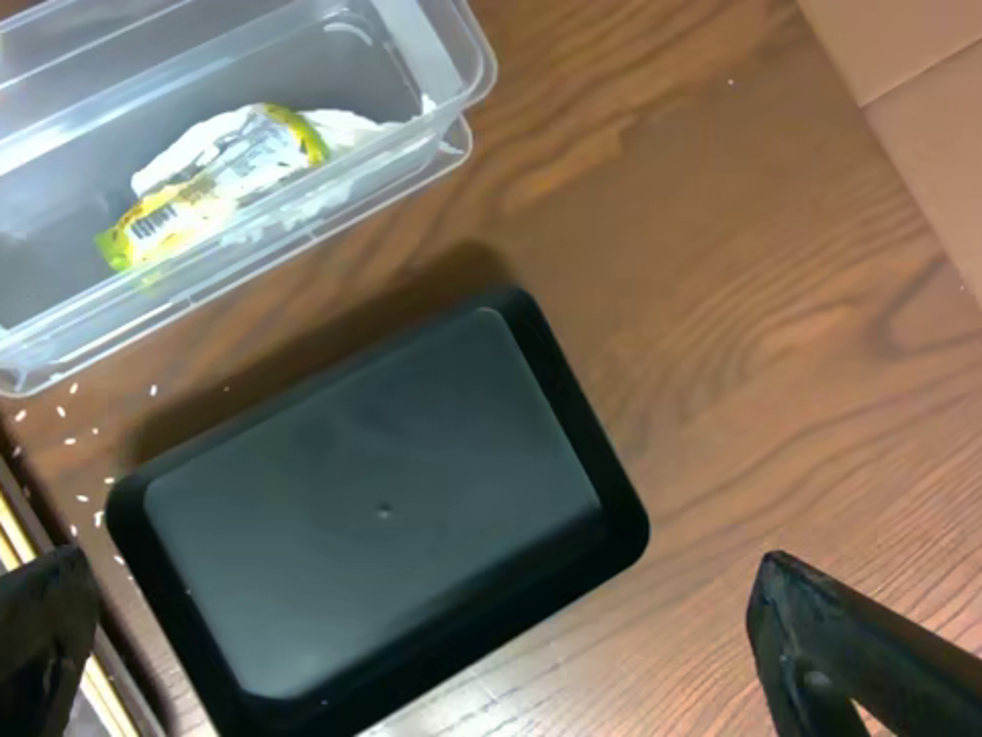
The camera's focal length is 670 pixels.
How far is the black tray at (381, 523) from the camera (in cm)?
39.3
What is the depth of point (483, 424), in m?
0.419
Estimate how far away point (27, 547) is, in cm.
37.6
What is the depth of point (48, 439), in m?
0.387
